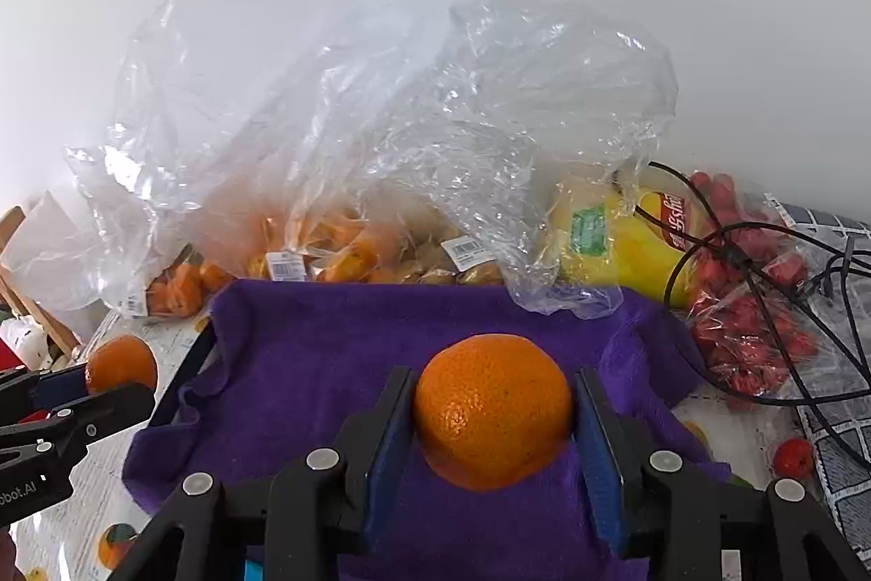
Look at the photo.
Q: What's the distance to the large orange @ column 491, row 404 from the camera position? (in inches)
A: 3.9 inches
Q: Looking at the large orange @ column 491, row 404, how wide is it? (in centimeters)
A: 4.0 centimeters
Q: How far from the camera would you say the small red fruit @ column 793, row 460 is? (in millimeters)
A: 185 millimeters
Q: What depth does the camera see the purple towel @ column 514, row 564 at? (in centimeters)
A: 18.3 centimeters
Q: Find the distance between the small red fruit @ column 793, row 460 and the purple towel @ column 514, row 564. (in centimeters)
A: 16.6 centimeters
